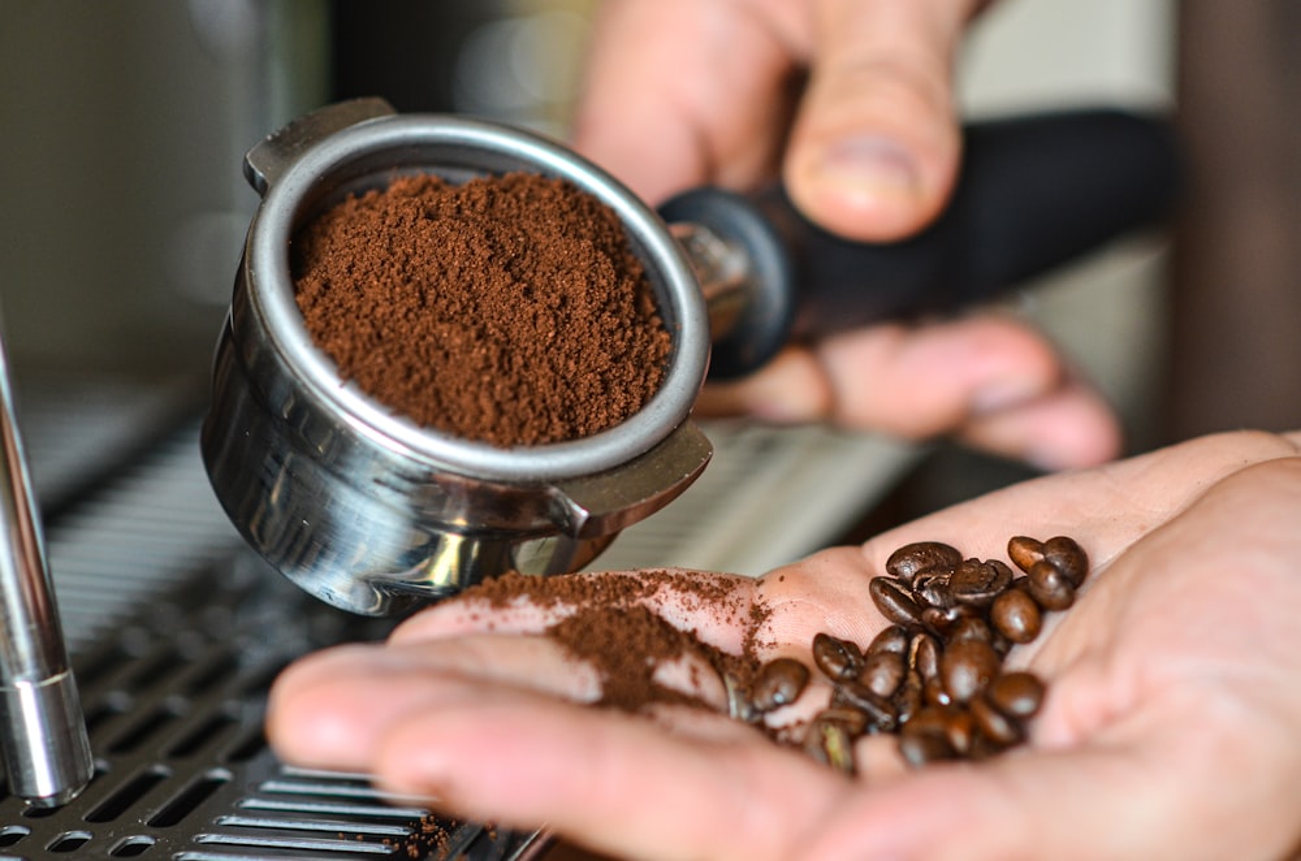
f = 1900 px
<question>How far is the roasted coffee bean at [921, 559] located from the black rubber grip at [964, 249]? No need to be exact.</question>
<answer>Roughly 0.12 m.</answer>
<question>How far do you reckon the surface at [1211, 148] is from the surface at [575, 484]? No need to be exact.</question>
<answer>I get 0.35 m.</answer>
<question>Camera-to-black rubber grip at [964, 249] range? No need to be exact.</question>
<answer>Depth: 0.37 m.</answer>
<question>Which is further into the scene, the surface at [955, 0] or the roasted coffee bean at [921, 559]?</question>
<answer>The surface at [955, 0] lies farther out.</answer>
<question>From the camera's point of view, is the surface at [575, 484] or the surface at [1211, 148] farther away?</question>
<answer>My answer is the surface at [1211, 148].</answer>
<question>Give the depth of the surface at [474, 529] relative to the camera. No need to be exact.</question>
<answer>The camera is 0.25 m from the surface at [474, 529].</answer>
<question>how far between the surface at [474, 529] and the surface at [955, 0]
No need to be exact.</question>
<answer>Around 0.19 m, point to point.</answer>
